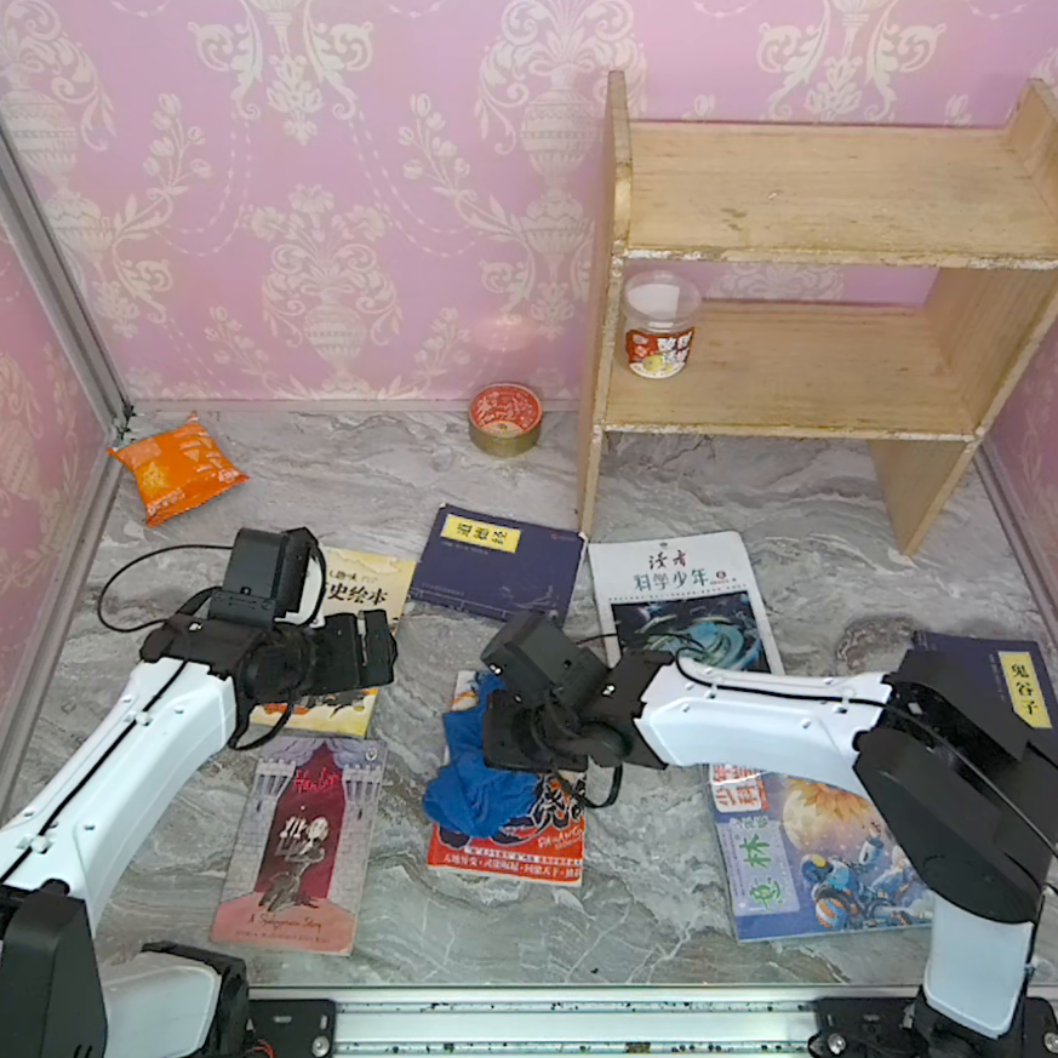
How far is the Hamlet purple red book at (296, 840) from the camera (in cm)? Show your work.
True span: about 19.7 cm
Opposite edges: (282, 948), (311, 733)
Apparent span = sqrt((311 - 282)^2 + (948 - 733)^2) = 217 px
Focal length: about 900 px
Depth = focal length * true span / apparent span = 900 * 19.7 / 217 = 81.7 cm
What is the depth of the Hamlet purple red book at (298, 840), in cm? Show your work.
True span: about 13.4 cm
Opposite edges: (230, 831), (367, 850)
Apparent span = sqrt((367 - 230)^2 + (850 - 831)^2) = 138 px
Depth = focal length * true span / apparent span = 900 * 13.4 / 138 = 87.4 cm
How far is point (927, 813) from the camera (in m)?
0.473
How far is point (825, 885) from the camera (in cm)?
82.3
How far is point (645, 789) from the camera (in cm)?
88.9
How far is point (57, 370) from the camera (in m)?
1.144
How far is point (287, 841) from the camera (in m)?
0.857
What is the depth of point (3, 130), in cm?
96.4
